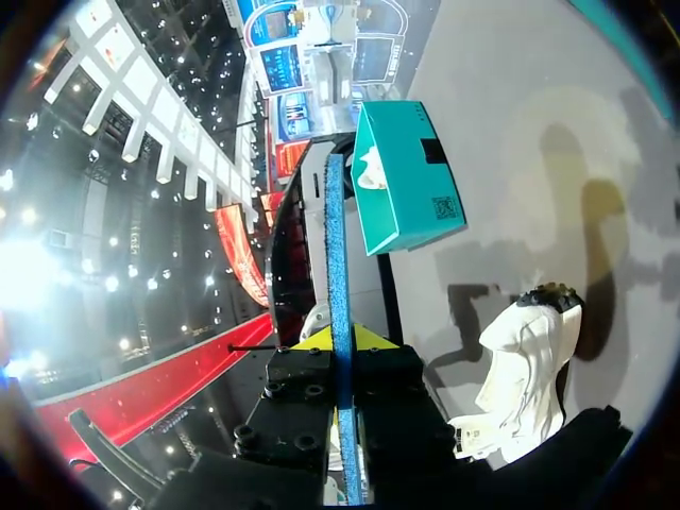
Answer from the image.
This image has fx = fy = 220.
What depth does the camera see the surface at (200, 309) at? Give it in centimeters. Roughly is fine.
536 centimeters

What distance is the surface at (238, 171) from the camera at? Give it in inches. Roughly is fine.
273 inches

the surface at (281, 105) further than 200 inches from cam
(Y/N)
Y

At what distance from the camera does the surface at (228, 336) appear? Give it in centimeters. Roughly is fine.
577 centimeters

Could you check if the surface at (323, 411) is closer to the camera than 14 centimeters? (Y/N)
Y

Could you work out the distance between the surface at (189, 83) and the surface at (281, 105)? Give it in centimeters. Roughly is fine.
352 centimeters

